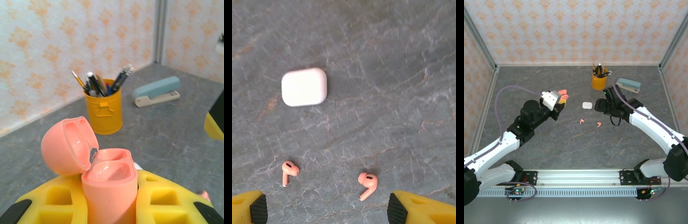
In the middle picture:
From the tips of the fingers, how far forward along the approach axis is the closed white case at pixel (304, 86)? 174 mm.
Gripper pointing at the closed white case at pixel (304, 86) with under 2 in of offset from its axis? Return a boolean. true
